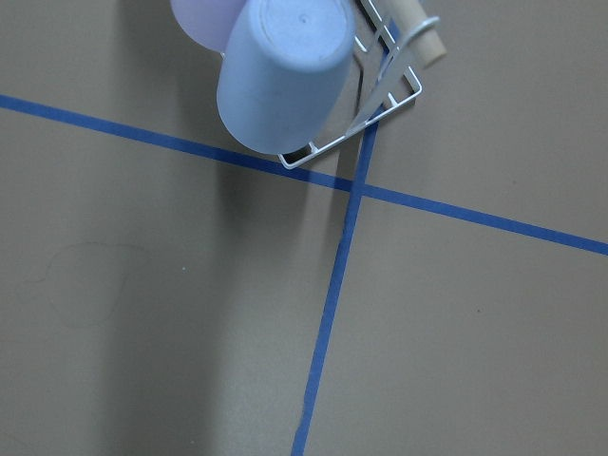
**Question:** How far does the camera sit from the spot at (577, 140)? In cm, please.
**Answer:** 38.6 cm

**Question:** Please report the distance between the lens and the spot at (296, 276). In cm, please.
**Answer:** 36.3 cm

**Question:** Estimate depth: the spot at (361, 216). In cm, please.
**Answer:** 36.9 cm

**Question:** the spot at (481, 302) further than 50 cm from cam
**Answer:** no

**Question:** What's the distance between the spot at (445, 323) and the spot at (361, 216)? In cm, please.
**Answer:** 11.6 cm

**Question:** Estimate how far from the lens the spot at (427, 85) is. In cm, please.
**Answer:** 37.7 cm

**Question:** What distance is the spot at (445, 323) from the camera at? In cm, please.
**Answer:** 37.2 cm

